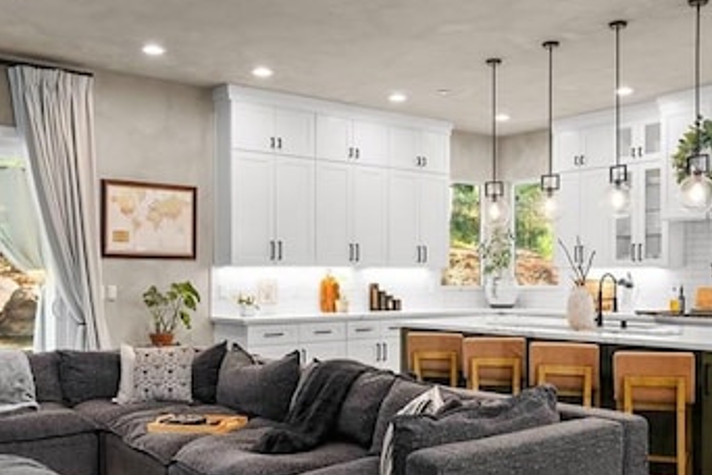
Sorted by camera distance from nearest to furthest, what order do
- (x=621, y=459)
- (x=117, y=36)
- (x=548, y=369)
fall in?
(x=621, y=459) < (x=548, y=369) < (x=117, y=36)

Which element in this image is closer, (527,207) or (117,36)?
(117,36)

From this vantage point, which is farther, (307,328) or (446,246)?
(446,246)

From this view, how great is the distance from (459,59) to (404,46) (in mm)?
557

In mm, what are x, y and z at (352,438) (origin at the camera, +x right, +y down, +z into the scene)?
(-12, 1005, 3937)

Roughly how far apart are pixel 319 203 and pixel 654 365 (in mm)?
4257

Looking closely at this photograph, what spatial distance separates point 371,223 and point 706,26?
3.92 meters

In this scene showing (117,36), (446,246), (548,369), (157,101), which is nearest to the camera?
(548,369)

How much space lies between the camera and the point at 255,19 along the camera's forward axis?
5.54m

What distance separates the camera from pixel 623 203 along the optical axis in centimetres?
561

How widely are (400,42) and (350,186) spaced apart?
2417 mm

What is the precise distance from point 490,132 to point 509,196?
2.70 ft

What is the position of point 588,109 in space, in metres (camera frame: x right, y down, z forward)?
(2.46, -1.35, 8.32)

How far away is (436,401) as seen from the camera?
10.5 ft

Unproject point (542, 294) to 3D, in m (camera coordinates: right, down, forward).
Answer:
(2.25, 0.69, 9.44)

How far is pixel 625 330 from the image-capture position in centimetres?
538

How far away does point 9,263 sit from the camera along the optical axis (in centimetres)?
669

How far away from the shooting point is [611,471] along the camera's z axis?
2.91m

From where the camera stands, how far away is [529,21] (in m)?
5.45

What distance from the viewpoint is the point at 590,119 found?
335 inches

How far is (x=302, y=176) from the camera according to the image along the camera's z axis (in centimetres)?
785

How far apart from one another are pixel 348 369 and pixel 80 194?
3448mm

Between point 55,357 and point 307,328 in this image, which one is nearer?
point 55,357
